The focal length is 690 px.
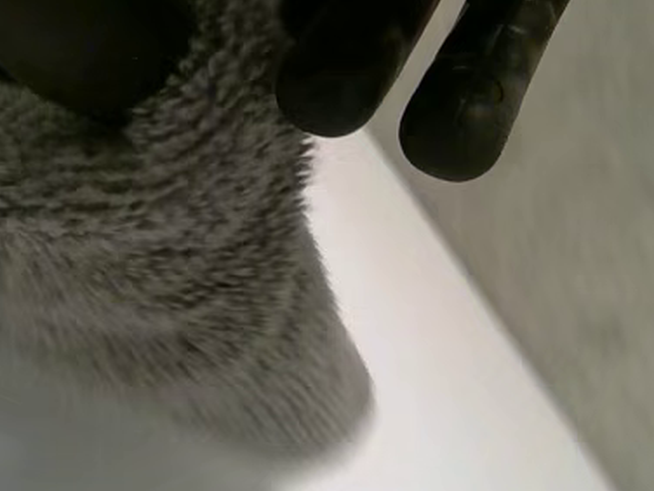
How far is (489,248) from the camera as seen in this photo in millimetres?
661

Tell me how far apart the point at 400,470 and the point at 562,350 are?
0.950 ft

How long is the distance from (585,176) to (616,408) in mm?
193

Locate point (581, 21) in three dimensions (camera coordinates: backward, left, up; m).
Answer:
(-0.613, -0.221, 0.196)

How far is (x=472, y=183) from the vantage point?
26.31 inches

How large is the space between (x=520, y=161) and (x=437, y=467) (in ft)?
1.05

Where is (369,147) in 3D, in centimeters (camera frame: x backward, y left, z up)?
(-69.3, -4.2, 9.9)

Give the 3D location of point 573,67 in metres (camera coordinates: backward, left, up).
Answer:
(-0.618, -0.214, 0.157)

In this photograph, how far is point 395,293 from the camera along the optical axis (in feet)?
1.73

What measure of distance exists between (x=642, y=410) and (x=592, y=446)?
0.171ft

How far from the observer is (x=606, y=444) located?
61.5cm

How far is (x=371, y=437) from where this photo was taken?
15.38 inches

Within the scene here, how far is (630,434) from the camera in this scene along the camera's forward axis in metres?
0.61

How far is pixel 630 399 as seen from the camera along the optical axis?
605 millimetres

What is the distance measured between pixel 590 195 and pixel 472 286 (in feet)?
0.42

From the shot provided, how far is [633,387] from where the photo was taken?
60.3 centimetres

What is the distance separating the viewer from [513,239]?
650 millimetres

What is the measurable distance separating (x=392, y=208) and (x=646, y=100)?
0.736ft
